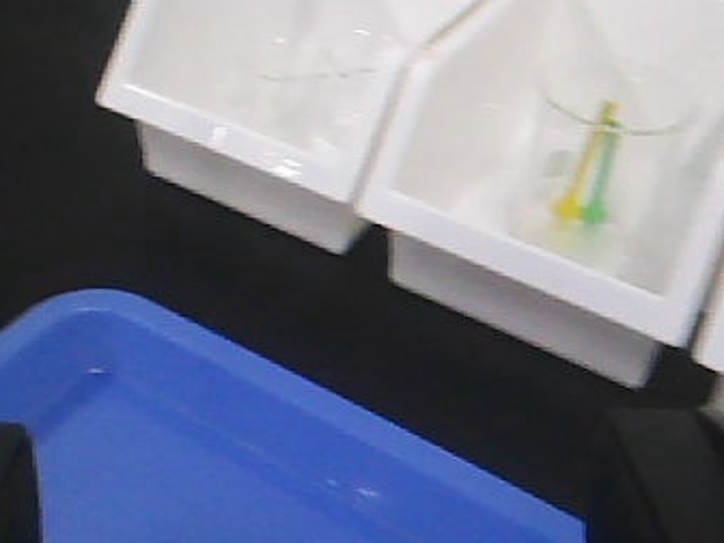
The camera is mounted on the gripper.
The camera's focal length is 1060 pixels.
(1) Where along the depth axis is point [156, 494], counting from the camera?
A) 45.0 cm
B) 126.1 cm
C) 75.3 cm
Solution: A) 45.0 cm
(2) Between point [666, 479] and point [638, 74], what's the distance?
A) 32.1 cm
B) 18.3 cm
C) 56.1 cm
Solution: C) 56.1 cm
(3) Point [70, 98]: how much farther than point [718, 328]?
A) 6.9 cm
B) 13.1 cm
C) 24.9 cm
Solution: C) 24.9 cm
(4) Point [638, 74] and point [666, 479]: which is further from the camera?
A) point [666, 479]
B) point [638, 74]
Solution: B) point [638, 74]
